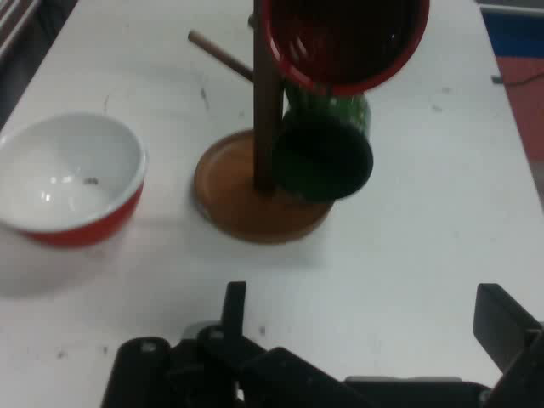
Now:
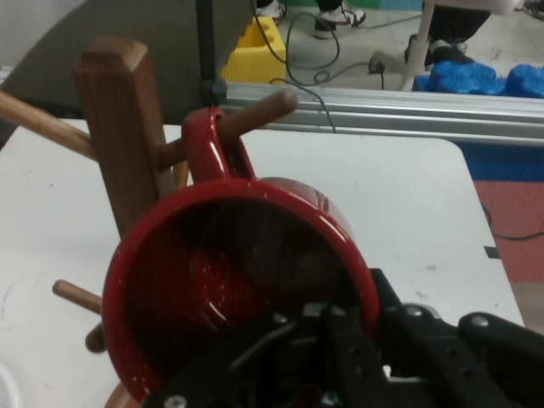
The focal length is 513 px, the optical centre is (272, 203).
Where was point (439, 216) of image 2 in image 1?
[455, 54]
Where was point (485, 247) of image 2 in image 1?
[492, 76]
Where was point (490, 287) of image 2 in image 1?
[492, 103]
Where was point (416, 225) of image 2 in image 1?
[435, 60]
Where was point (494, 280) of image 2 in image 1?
[496, 98]
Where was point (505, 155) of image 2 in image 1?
[519, 30]
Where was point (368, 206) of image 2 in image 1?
hidden
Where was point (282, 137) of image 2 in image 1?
out of view
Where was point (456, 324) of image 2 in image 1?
[462, 126]
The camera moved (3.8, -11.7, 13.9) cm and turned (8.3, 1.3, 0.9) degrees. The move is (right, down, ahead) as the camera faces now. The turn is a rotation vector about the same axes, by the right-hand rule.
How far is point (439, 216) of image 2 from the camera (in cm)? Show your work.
Match in image 1: (455, 54)
Lens distortion: small
With the camera's turn undone = (455, 54) rotated by (-8.3, -1.3, -0.9) degrees = (435, 130)
Parallax in y = 130 - 216 = -86 px
Pixels from centre = 130 - 203 = -73 px
Depth = (focal length * move down - pixels from centre * move ahead) / parallax = (513 * (-11.7) - (-73) * 13.9) / (-86) = (-6002.1 - (-1014.7)) / (-86) = -4987.4 / (-86) = 58.0 cm
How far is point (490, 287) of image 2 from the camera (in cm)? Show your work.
Match in image 1: (492, 103)
Lens distortion: small
With the camera's turn undone = (492, 103) rotated by (-8.3, -1.3, -0.9) degrees = (474, 176)
Parallax in y = 176 - 287 = -111 px
Pixels from centre = 176 - 203 = -27 px
Depth = (focal length * move down - pixels from centre * move ahead) / parallax = (513 * (-11.7) - (-27) * 13.9) / (-111) = (-6002.1 - (-375.3)) / (-111) = -5626.8 / (-111) = 50.7 cm
